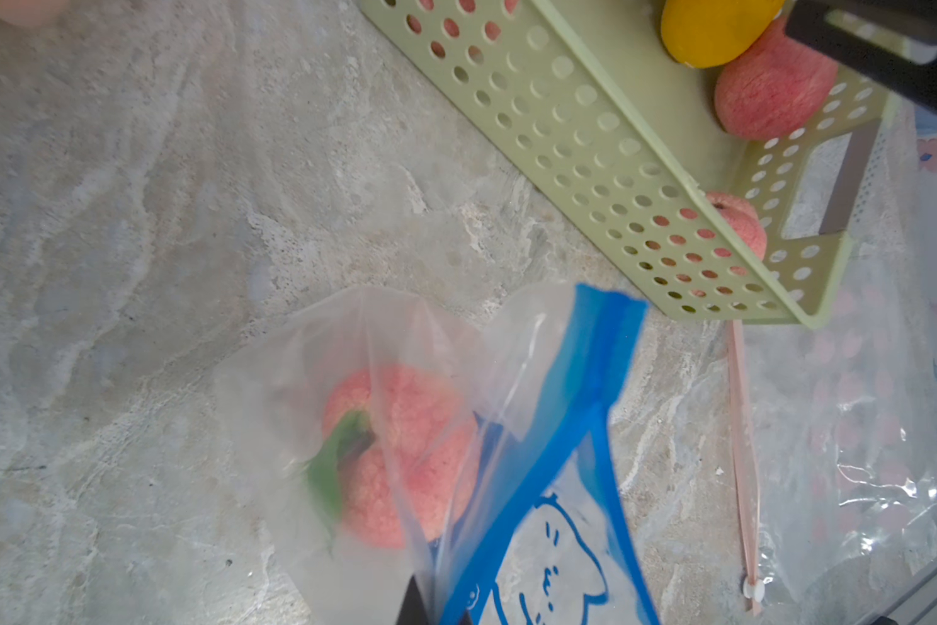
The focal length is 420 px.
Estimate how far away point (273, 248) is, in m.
0.192
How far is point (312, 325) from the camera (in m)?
0.199
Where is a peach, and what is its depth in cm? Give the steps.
Pixel: (773, 86)
Endpoints: (740, 56), (806, 122)
Apparent size = √((806 - 740)² + (122 - 56)²) = 93 px
Real size ≈ 6.0 cm
Distance = focal length × real size / apparent size = 420 × 6.0 / 93 = 27.1 cm
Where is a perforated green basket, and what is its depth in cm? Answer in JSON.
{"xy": [542, 52], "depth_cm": 17.1}
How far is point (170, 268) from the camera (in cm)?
17.6
